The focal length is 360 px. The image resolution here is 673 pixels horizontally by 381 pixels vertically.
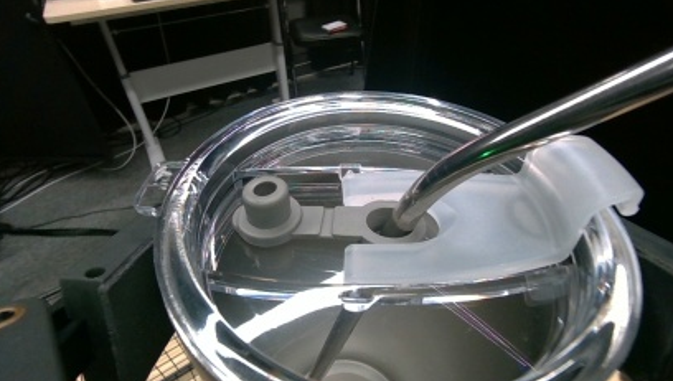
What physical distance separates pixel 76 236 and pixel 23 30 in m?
0.737

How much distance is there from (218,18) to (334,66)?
97.5cm

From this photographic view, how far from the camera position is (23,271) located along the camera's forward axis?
1245mm

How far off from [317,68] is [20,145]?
168.6 centimetres

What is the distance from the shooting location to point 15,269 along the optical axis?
1.250m

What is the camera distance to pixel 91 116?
55.67 inches

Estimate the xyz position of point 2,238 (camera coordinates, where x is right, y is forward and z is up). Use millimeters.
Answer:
(-1281, 1369, -183)

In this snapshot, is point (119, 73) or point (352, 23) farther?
point (352, 23)

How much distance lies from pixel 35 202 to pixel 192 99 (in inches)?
36.62

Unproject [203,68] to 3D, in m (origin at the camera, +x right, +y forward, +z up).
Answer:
(-0.662, 1.789, 0.610)

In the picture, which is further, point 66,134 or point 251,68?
point 251,68

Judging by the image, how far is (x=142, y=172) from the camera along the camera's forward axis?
1.676 m

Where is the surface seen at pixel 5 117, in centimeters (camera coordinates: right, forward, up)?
(-135.5, 146.7, 29.8)

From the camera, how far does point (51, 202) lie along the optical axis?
153.2cm

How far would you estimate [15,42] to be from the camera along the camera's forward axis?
124.2 cm

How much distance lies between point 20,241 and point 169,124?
2.973 feet

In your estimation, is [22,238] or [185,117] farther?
[185,117]

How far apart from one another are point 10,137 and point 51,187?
0.831ft

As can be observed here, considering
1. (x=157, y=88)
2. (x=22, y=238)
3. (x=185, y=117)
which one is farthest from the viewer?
(x=185, y=117)

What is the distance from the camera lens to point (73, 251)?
131.0cm

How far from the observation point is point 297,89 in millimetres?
2297

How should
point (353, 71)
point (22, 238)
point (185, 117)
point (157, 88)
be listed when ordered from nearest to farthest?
1. point (22, 238)
2. point (157, 88)
3. point (185, 117)
4. point (353, 71)

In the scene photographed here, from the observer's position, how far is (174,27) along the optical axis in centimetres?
165.2
